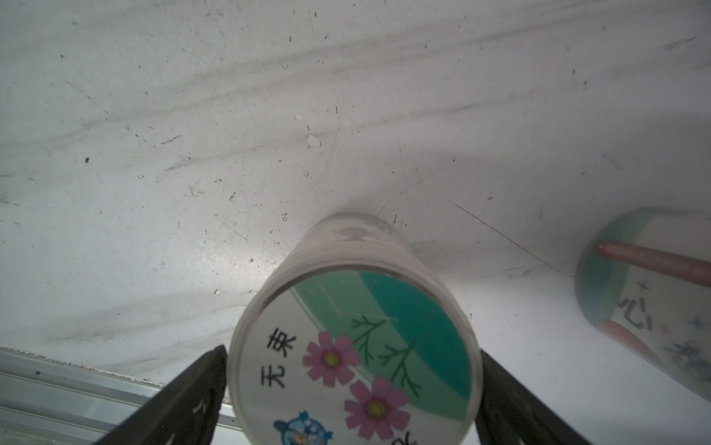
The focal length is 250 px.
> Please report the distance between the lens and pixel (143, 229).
16.6 centimeters
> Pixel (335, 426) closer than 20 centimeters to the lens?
yes
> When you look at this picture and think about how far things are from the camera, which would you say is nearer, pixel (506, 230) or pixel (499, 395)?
pixel (499, 395)
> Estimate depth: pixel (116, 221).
16.6 centimeters
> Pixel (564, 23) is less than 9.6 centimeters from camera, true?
no
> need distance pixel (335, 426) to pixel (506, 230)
14.2 centimeters
